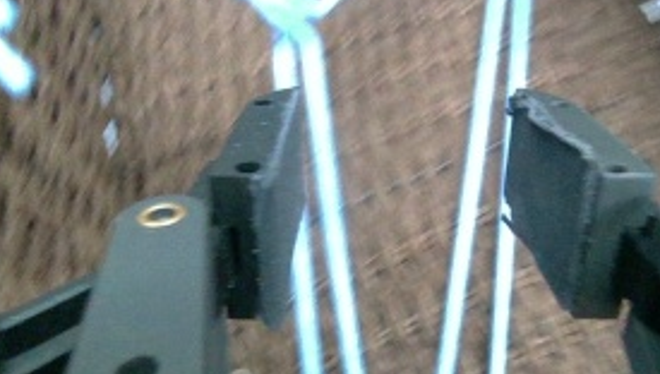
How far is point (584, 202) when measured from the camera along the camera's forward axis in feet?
0.259

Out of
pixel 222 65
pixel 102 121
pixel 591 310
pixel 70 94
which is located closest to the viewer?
pixel 591 310

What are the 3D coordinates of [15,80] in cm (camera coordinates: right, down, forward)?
(-8.1, -2.8, 14.1)

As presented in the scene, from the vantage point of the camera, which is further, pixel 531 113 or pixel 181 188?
pixel 181 188

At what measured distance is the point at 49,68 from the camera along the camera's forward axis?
0.169m

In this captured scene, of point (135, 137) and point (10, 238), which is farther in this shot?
point (135, 137)

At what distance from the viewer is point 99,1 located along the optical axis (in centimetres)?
25.0

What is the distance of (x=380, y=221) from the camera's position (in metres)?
0.205

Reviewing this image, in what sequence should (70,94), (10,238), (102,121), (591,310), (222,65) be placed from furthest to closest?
(222,65)
(102,121)
(70,94)
(10,238)
(591,310)

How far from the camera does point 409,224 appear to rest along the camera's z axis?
20.4 cm

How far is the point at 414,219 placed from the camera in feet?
0.670

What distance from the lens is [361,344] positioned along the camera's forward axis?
0.616 ft

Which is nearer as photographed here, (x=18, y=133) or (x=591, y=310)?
(x=591, y=310)

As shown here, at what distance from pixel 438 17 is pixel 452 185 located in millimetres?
85

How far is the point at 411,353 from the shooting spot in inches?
7.31

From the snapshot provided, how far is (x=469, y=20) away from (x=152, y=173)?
0.513ft

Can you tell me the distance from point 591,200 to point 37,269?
117 mm

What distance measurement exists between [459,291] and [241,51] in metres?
0.141

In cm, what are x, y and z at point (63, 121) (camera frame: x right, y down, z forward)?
(-8.3, -2.1, 16.9)

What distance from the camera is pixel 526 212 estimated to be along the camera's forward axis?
103 mm

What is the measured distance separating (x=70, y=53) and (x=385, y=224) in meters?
0.131

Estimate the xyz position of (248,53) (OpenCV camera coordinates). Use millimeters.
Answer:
(-36, -60, 237)

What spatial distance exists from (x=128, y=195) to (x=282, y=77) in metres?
0.080
